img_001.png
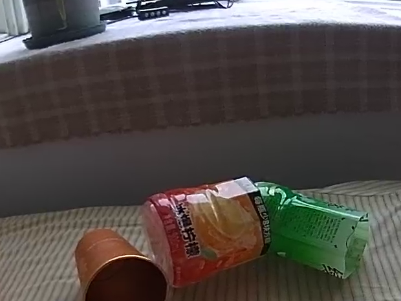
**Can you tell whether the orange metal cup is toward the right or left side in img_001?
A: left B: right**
A

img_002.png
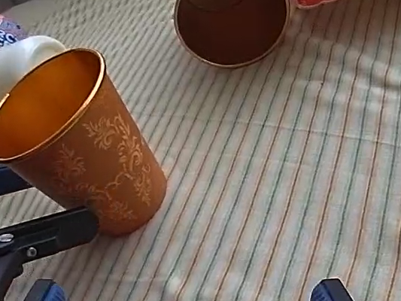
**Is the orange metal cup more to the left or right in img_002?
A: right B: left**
B

